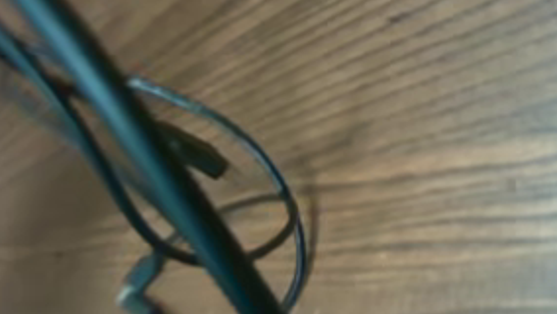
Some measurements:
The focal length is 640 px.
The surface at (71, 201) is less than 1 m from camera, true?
Yes

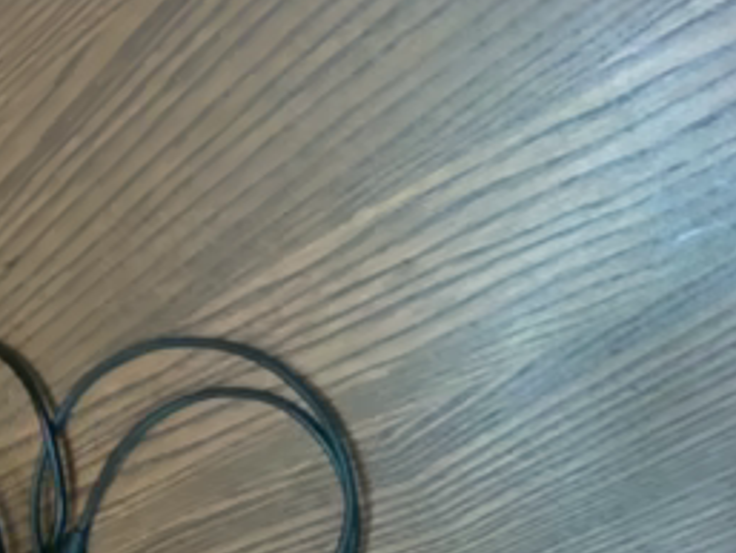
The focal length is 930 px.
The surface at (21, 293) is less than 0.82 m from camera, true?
Yes

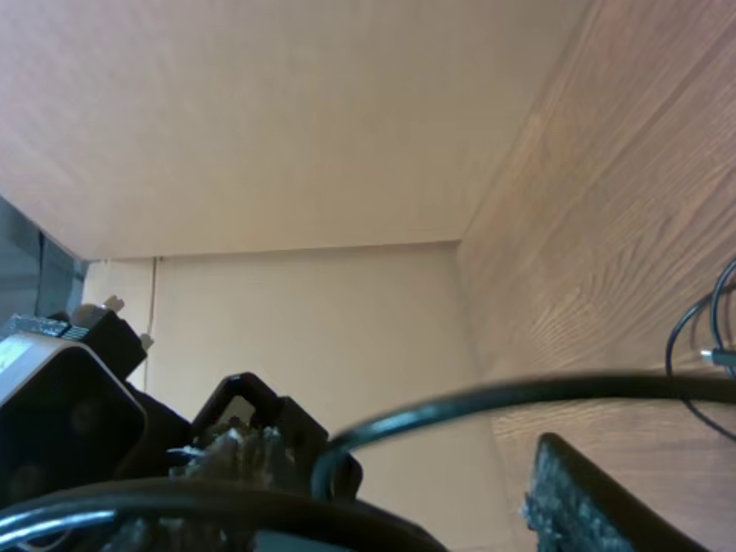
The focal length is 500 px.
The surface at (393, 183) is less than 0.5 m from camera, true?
No

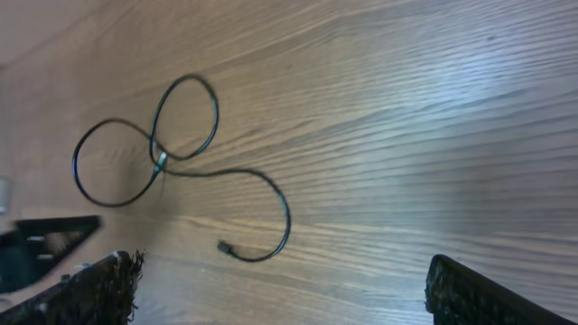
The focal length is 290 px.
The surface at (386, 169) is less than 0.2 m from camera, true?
No

